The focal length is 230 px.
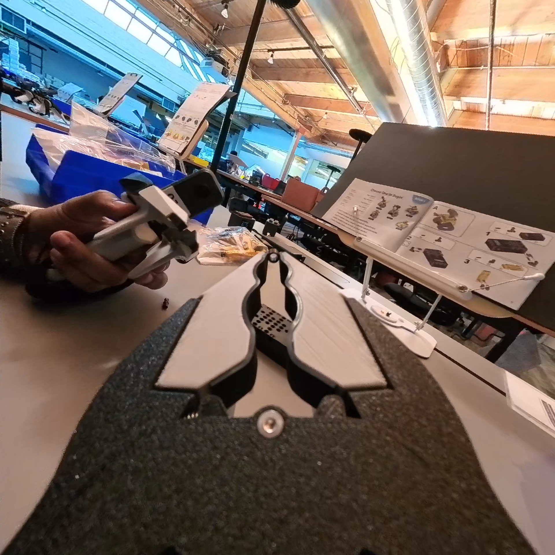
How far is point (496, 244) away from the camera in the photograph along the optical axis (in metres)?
0.367

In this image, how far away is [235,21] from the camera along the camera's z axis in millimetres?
4616

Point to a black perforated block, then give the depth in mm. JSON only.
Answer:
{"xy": [271, 323], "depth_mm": 283}

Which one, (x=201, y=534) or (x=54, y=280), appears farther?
(x=54, y=280)

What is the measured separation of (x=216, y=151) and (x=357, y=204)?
143.6 cm

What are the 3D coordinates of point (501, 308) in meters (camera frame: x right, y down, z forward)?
(0.331, 0.046, 0.345)

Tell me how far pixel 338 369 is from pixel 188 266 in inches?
14.19

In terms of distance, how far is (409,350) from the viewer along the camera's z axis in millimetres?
74

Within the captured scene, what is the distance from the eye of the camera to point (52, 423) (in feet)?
0.446

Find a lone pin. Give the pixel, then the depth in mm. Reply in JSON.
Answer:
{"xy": [164, 302], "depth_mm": 268}

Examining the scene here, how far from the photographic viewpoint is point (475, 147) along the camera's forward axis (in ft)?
1.419

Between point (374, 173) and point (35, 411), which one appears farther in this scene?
point (374, 173)

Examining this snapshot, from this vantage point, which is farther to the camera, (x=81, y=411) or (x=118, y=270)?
(x=118, y=270)

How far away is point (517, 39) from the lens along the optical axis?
2.765 meters

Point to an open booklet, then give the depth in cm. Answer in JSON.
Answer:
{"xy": [450, 240], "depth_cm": 40.0}

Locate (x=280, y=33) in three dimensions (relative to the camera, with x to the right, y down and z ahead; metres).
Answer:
(0.054, -4.323, 4.124)

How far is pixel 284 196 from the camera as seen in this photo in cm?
257.5

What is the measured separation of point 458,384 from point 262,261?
43.9 cm

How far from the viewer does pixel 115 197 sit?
19.8cm

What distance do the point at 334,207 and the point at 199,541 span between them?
56.5 centimetres
